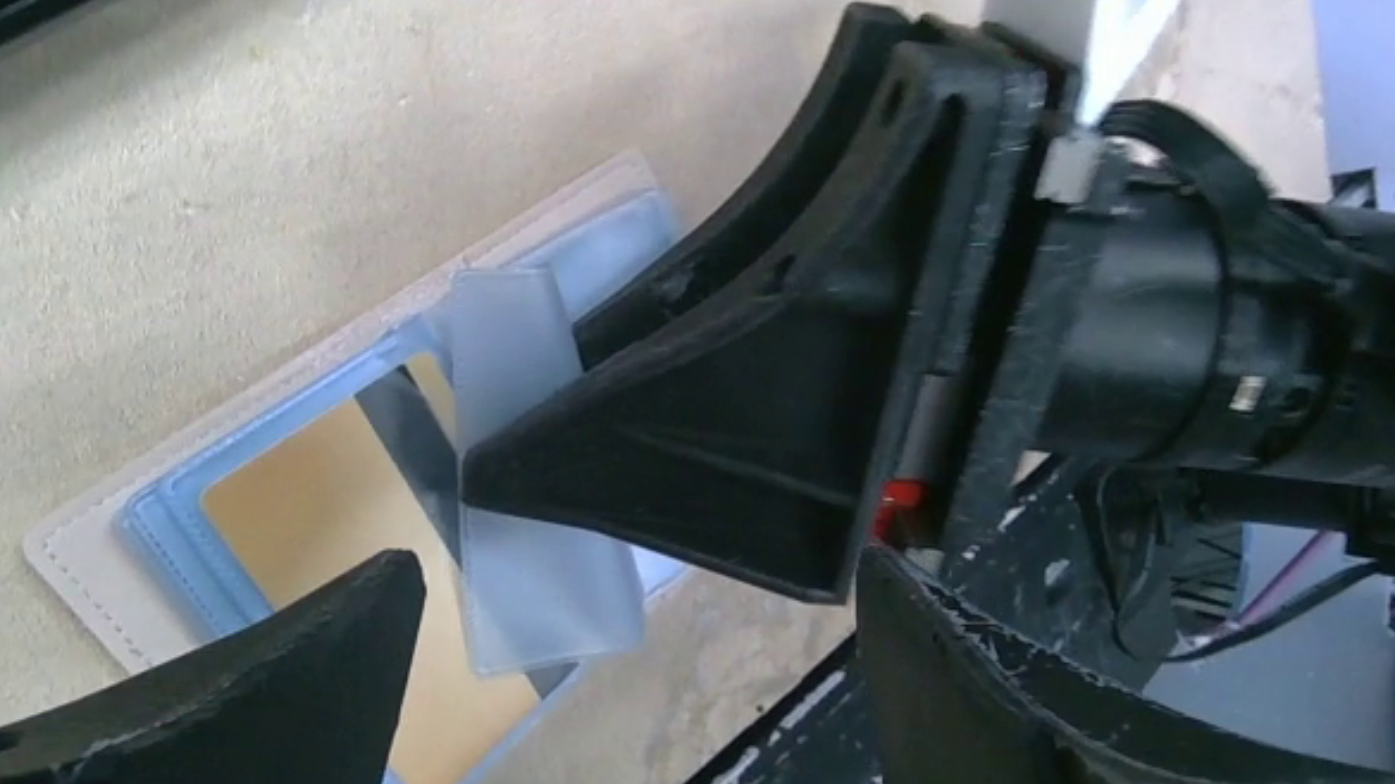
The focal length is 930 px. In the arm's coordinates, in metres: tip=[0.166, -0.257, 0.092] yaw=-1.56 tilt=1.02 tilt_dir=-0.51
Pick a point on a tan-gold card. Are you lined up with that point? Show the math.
Tan-gold card: at (306, 534)
Where the gripper would land, going straight down: (431, 524)
Gap right in the picture ~ -0.027 m
Gap up in the picture ~ -0.001 m
Picture right, in the arm's axes = (cos(yaw), sin(yaw)) = (cos(-1.56), sin(-1.56)) = (0.011, -1.000)
Picture up, in the arm's axes = (-sin(yaw), cos(yaw)) = (1.000, 0.011)
Move = gap right * picture right + gap up * picture up = -0.027 * (0.011, -1.000) + (-0.001) * (1.000, 0.011) = (-0.001, 0.027) m
Goal = tip + move = (0.166, -0.257) + (-0.001, 0.027) = (0.165, -0.230) m
Distance to move = sqrt((-0.001)**2 + 0.027**2) = 0.027 m
Lined up (within 0.02 m)? 0.027 >= 0.02, so no
